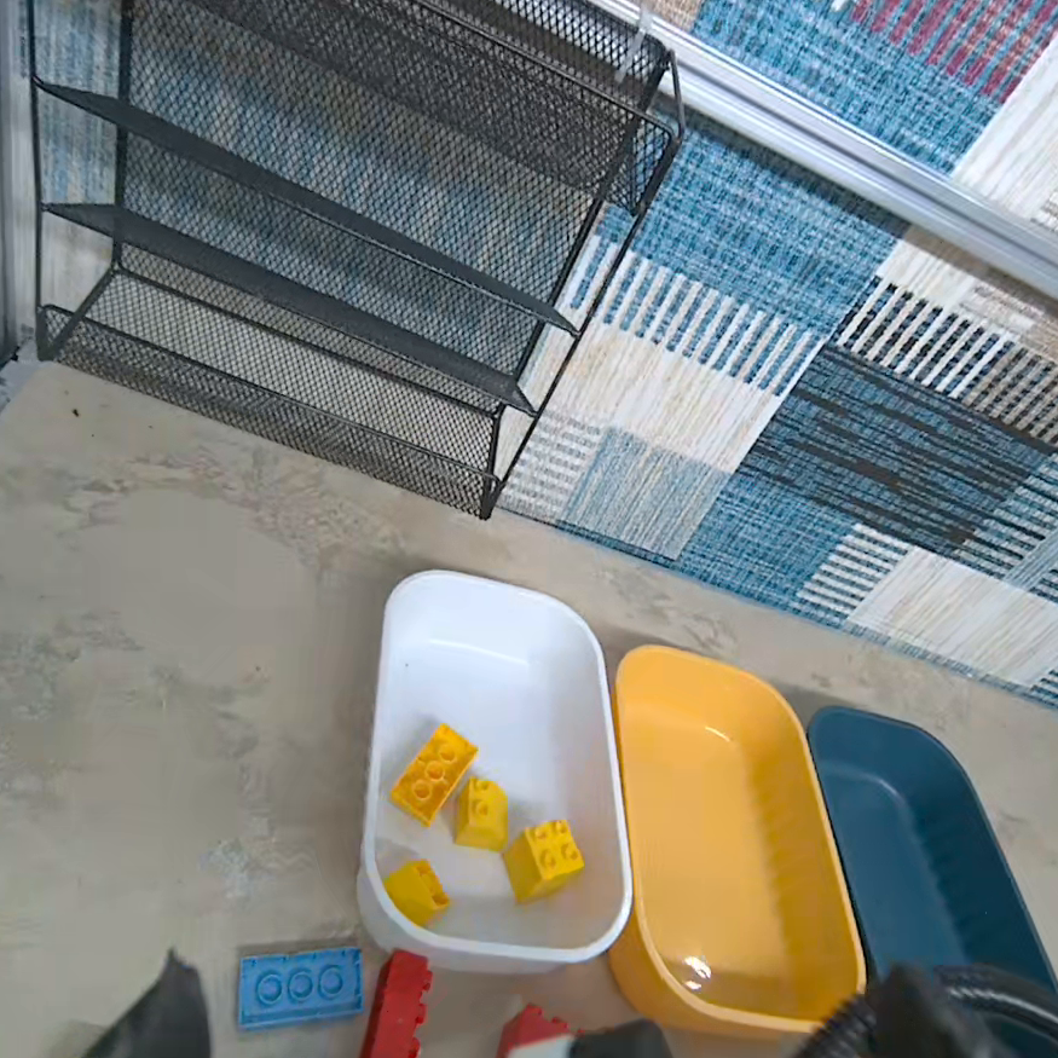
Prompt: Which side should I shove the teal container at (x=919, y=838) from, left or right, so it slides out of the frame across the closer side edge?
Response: left

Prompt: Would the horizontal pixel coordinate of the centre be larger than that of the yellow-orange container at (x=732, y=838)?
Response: no

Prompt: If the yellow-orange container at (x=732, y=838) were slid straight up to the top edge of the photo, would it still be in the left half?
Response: no

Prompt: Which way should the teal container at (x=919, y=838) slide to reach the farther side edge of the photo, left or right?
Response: left

